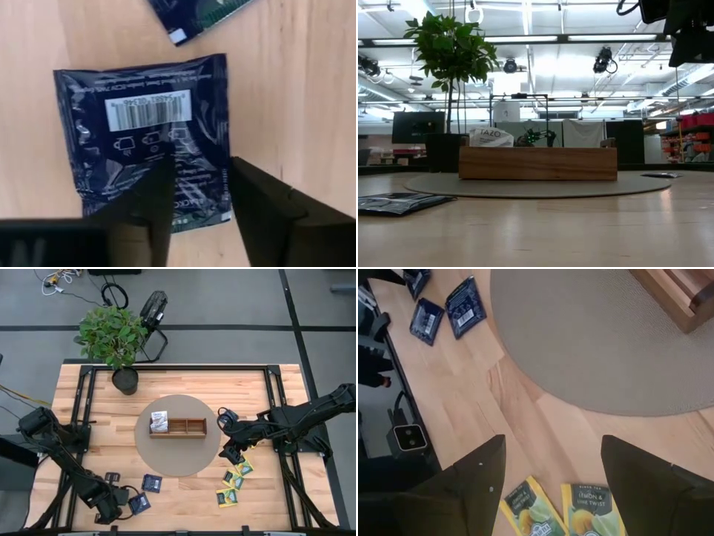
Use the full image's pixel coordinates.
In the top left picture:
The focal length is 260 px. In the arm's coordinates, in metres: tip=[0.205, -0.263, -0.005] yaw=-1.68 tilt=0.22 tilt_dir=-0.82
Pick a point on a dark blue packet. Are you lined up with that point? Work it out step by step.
Dark blue packet: pixel (148, 142)
Where the gripper would land: (202, 170)
Error right in the image ≈ -0.023 m
Error up in the image ≈ 0.014 m
Image right, in the arm's axes = (cos(yaw), sin(yaw)) = (cos(-1.68), sin(-1.68)) = (-0.109, -0.994)
Image up, in the arm's axes = (-sin(yaw), cos(yaw)) = (0.994, -0.109)
Move = error right × image right + error up × image up = -0.023 × (-0.109, -0.994) + 0.014 × (0.994, -0.109) = (0.016, 0.021) m
Goal = tip + move = (0.205, -0.263) + (0.016, 0.021) = (0.221, -0.242) m
Length of the move = √(0.016² + 0.021²) = 0.026 m
Lined up (within 0.02 m)? 0.026 ≥ 0.02, so no
